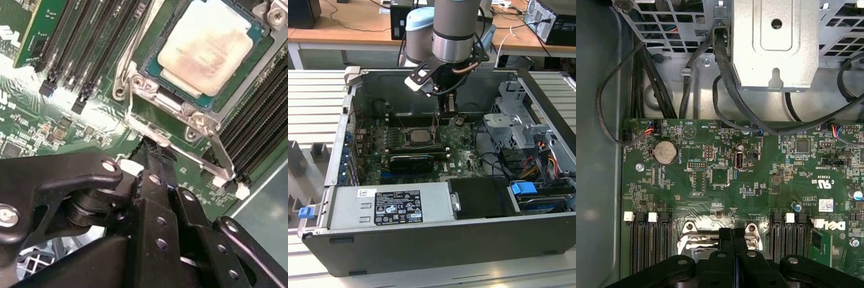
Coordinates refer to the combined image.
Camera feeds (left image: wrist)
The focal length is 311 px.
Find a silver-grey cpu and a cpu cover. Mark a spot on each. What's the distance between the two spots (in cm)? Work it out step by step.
Silver-grey cpu: at (206, 43), depth ≈ 17.0 cm
Cpu cover: at (171, 100), depth ≈ 19.0 cm
Difference across the image ≈ 3.2 cm
Depth difference = 19.0 - 17.0 = 2.0 cm
Total distance = √(difference across the image² + depth difference²) = √(3.2² + 2.0²) = 3.8 cm
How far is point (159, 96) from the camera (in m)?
0.188
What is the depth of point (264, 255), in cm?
11.1
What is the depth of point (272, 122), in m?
0.200
